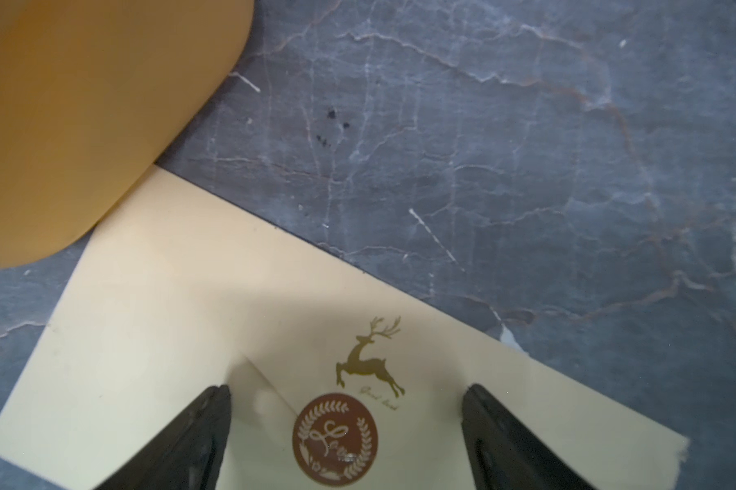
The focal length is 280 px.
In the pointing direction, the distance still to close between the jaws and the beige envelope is 0.018 meters.
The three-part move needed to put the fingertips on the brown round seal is 0.004 meters left, 0.012 meters down and 0.003 meters back.
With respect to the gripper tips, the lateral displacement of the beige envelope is 0.053 meters left.
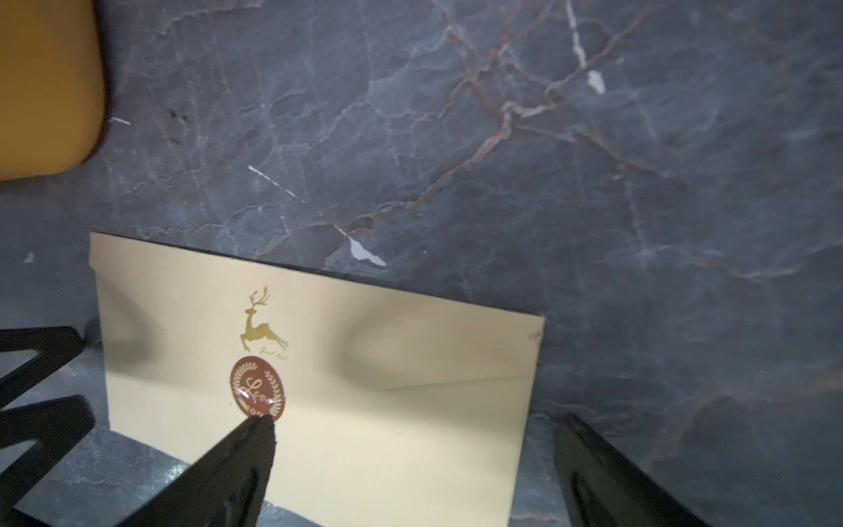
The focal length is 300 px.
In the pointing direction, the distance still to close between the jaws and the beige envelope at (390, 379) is 0.020 meters.
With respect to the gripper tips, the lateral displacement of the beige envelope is 0.009 meters left.
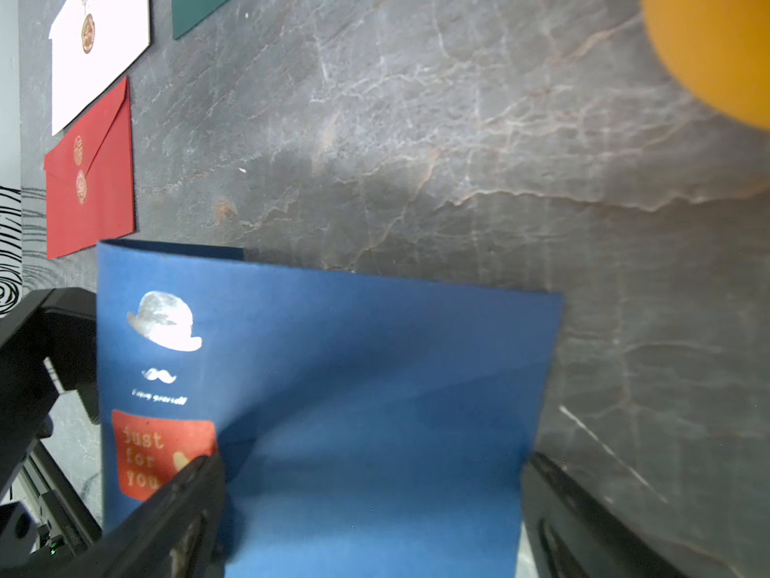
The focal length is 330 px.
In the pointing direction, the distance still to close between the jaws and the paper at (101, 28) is 0.261 meters.
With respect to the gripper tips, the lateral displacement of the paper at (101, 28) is 0.225 meters left.
